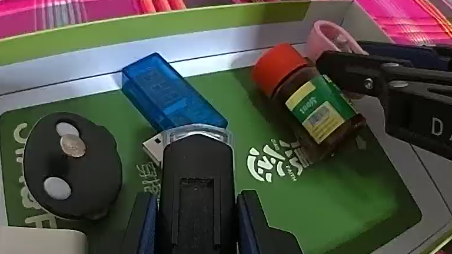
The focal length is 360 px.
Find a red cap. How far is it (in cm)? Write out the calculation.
Position in the image: (280, 60)
Edges: (256, 83), (296, 50)
Span in the image = √((296 − 256)² + (83 − 50)²) = 52 px
Real span ≈ 2.6 cm
Distance from the camera = focal length × real span ÷ span in the image = 360 × 2.6 ÷ 52 = 18.0 cm
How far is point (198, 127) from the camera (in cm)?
12.8
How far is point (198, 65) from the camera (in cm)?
19.4
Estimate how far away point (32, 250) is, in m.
0.105
